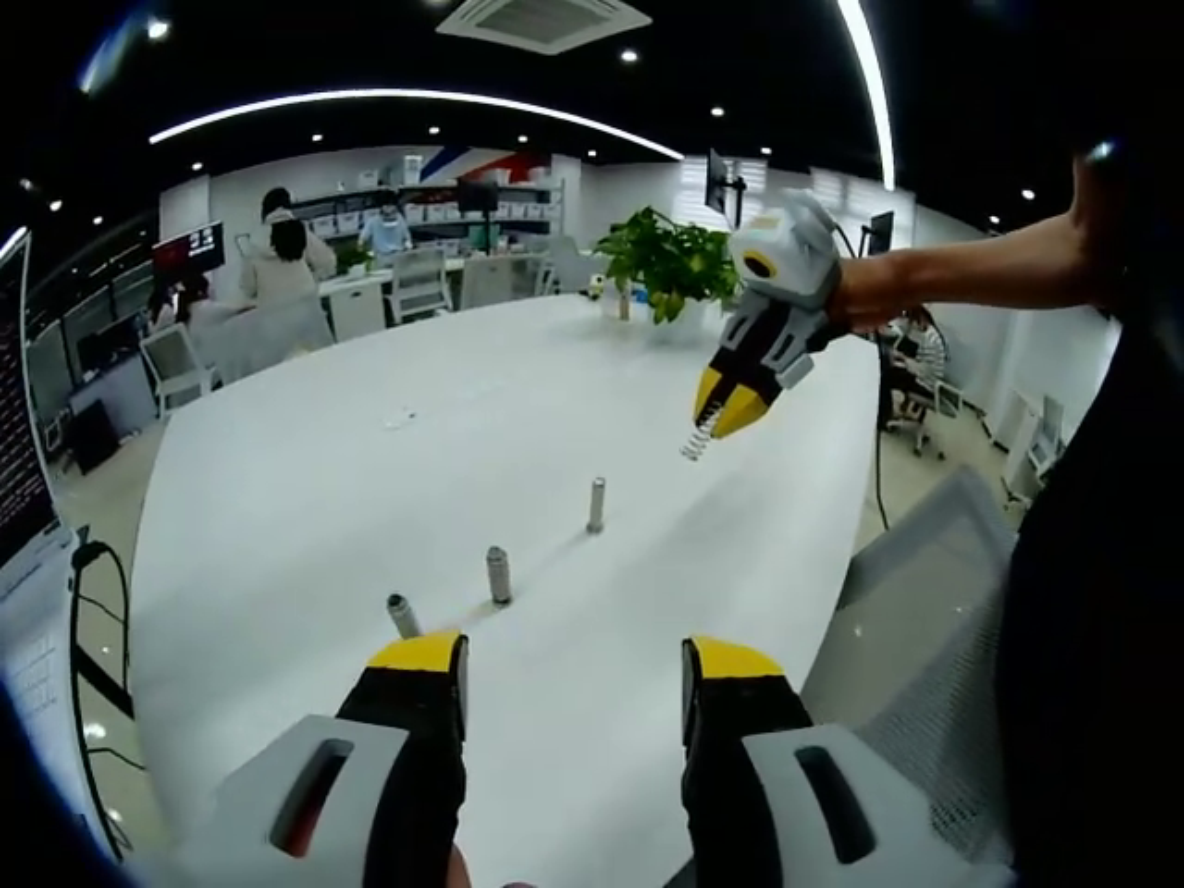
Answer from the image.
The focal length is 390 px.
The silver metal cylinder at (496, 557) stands 53 mm high.
